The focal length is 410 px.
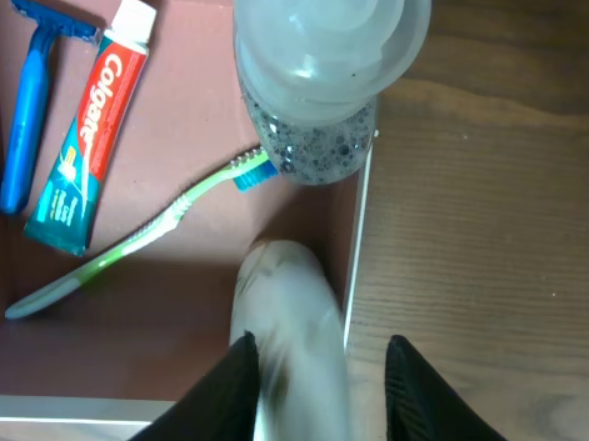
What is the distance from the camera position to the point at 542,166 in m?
0.245

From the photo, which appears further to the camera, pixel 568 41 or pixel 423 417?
pixel 568 41

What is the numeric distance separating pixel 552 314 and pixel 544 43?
17.9cm

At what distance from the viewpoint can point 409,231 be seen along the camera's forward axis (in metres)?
0.254

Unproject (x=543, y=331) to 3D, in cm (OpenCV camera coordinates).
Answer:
(17.5, 7.9, 27.3)

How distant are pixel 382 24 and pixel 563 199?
242mm

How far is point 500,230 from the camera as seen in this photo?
0.837 feet

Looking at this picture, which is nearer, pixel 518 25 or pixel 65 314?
pixel 518 25

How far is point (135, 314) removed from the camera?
260 mm

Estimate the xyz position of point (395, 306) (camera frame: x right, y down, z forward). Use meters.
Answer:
(0.068, 0.058, 0.267)

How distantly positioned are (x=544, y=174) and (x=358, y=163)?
0.171m

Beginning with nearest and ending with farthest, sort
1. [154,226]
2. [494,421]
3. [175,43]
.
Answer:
[175,43], [154,226], [494,421]

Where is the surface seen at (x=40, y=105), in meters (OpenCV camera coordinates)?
(-0.134, -0.061, 0.222)

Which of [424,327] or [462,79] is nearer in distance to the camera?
[462,79]

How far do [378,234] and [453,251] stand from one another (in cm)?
5.2

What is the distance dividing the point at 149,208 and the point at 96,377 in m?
0.095

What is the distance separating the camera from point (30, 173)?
0.236 metres

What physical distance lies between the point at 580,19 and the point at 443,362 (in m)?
0.234

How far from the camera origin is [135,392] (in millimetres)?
197

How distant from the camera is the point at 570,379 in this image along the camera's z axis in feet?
0.929

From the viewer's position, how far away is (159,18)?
0.221 metres

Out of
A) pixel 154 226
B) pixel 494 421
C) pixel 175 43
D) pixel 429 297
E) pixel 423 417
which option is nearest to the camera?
pixel 423 417

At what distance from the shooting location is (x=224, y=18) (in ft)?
0.727
